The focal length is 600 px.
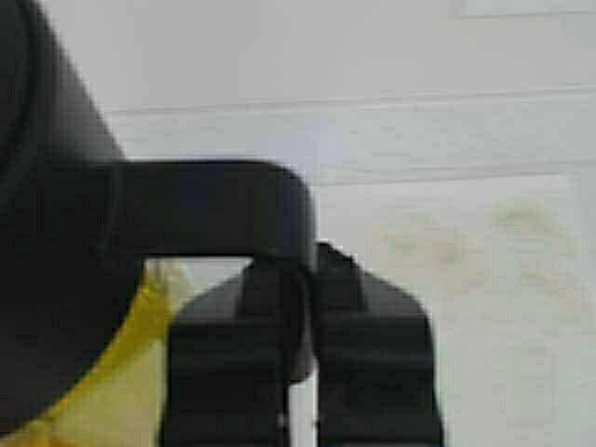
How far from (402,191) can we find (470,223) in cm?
7.4

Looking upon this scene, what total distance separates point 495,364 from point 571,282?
0.362ft

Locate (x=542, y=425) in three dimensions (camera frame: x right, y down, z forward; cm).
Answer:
(17.3, 17.4, 47.7)

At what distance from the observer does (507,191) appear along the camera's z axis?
605 millimetres

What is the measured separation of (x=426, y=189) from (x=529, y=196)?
0.10 metres

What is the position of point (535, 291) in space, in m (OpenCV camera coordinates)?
(0.191, 0.076, 0.543)

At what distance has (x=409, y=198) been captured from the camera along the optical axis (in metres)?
0.60

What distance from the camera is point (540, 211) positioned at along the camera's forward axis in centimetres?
59.0

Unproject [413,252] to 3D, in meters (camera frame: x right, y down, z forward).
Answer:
(0.084, 0.043, 0.571)

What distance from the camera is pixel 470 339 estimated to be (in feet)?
1.71

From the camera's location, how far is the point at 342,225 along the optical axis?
0.58 m

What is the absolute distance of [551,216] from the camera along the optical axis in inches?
23.08

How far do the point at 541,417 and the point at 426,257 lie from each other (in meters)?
0.17

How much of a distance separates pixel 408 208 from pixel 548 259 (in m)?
0.14

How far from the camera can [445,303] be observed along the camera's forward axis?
54.1 cm

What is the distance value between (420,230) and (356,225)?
6.3cm

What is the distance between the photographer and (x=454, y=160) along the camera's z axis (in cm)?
62.3

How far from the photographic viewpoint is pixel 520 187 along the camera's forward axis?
606 millimetres
